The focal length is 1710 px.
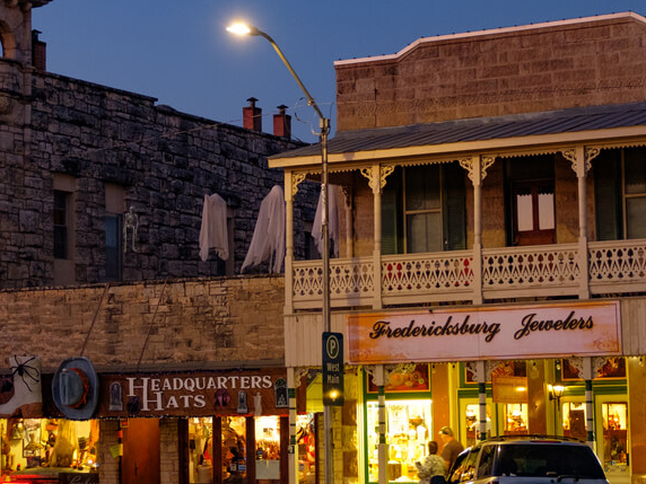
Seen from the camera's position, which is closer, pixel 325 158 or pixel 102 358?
pixel 325 158

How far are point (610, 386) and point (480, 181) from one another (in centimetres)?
438

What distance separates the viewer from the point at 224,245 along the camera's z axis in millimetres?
36546

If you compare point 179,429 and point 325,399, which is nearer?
point 325,399

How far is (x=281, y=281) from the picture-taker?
31.6 metres

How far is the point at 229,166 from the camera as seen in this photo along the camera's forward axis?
4405 centimetres

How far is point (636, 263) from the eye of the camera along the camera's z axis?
27.4m

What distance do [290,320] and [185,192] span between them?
12.5 metres

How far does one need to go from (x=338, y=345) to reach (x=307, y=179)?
16324 mm

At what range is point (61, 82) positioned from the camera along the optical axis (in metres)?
37.9

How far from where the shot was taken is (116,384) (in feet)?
108

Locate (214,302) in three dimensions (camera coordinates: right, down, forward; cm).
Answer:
(-207, 116, 3252)

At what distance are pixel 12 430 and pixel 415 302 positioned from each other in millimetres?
10147

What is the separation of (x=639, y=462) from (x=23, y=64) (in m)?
15.9

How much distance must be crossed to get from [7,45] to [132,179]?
15.6ft

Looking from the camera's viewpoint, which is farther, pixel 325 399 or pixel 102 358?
pixel 102 358

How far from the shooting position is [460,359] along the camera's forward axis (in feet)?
93.1

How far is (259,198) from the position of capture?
1787 inches

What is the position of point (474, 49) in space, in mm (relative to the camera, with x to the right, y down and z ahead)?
(2741, -3490, 30995)

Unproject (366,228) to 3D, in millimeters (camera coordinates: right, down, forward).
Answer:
(794, -251, 31495)

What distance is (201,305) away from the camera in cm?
3264
